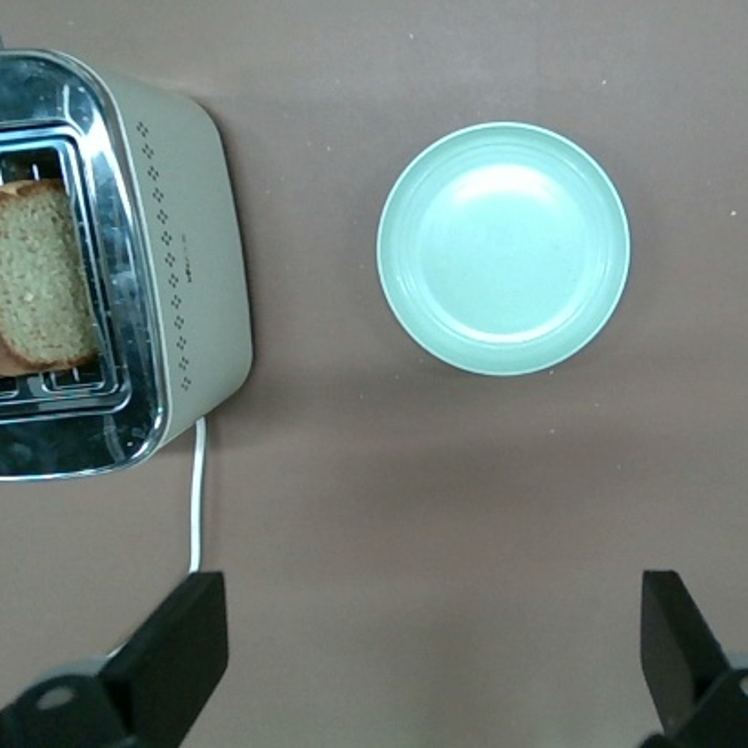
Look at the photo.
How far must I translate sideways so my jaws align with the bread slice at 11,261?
left 23.9 cm
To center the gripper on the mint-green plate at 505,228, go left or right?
right
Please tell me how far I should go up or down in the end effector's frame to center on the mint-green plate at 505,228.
up 9.9 cm
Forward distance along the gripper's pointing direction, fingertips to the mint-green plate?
41.5 cm
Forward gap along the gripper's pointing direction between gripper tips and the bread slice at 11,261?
21.4 cm
